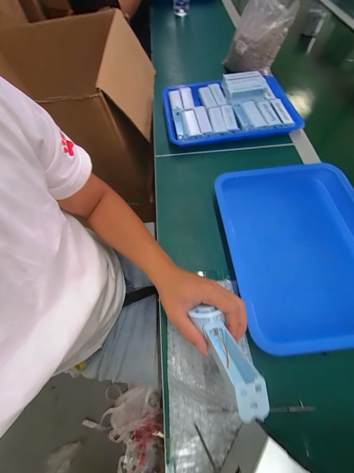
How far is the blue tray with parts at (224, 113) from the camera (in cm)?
52.6
